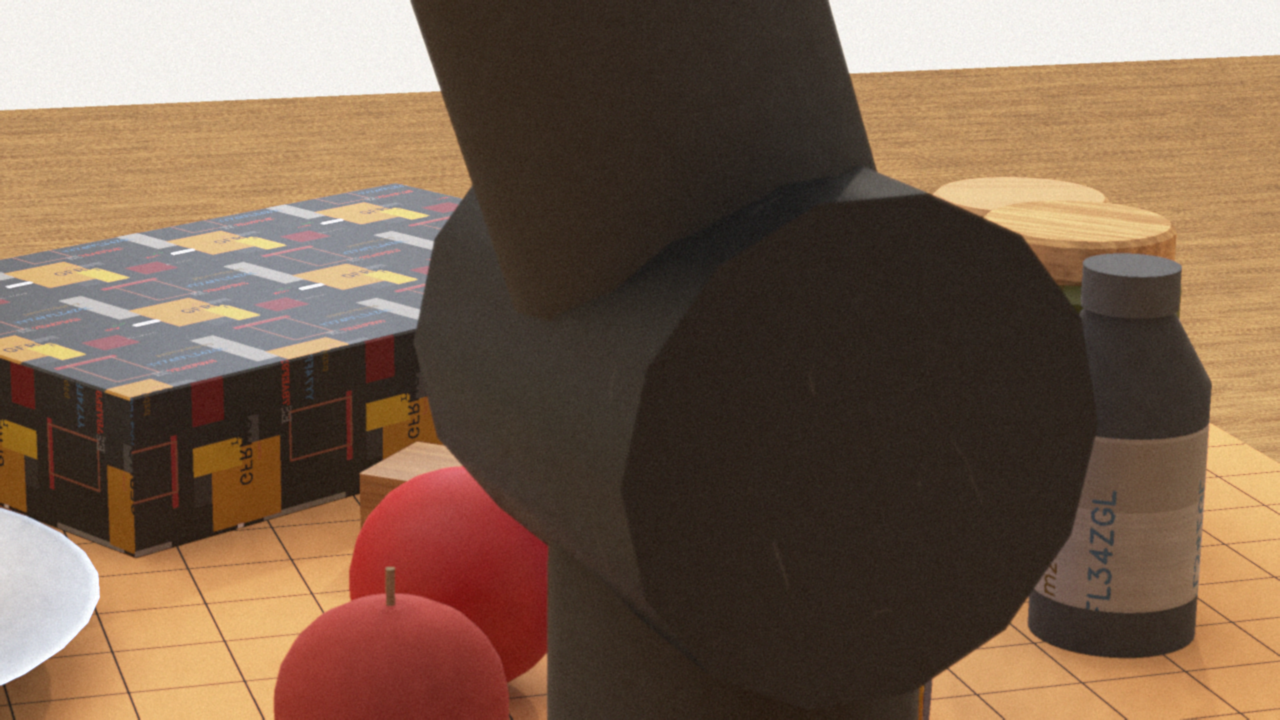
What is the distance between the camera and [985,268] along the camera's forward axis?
56.7cm

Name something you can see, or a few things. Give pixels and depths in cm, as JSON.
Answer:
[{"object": "box", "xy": [214, 367], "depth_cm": 102.0}]

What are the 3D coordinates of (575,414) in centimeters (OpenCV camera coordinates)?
(-1.2, 1.0, 56.7)

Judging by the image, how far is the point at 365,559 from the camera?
86.7 centimetres

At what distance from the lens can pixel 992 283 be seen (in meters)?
0.569

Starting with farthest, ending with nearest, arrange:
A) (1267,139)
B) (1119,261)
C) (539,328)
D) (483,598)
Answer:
1. (1267,139)
2. (1119,261)
3. (483,598)
4. (539,328)

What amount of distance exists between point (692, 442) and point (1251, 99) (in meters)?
5.387

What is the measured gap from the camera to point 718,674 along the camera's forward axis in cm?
56.6

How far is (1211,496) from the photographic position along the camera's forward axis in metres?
1.080

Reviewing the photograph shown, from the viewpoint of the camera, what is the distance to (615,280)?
0.567 metres

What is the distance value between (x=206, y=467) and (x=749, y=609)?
18.84 inches

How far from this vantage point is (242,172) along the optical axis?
5009 mm

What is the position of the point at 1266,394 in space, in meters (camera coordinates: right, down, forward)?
(0.795, 0.044, 3.797)

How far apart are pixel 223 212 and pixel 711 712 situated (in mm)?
4188

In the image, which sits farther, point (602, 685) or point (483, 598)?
point (483, 598)

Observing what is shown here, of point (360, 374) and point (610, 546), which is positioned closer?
point (610, 546)

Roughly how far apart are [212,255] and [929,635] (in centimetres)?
64.0

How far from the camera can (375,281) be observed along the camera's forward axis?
3.736 feet
